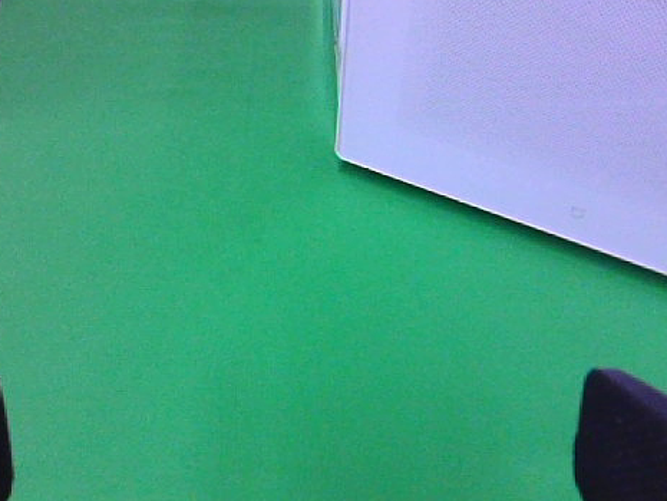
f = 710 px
Question: What's the camera depth reading for the surface at (182, 12)?
A. 97.2 centimeters
B. 66.0 centimeters
Answer: B.

Question: Which is the more faraway one, the surface at (528, 105) or the surface at (9, 478)?
A. the surface at (9, 478)
B. the surface at (528, 105)
Answer: B.

Question: Any idea how far the surface at (9, 478) is from the surface at (544, 191)?
A. 25.3 centimeters
B. 38.6 centimeters
Answer: B.

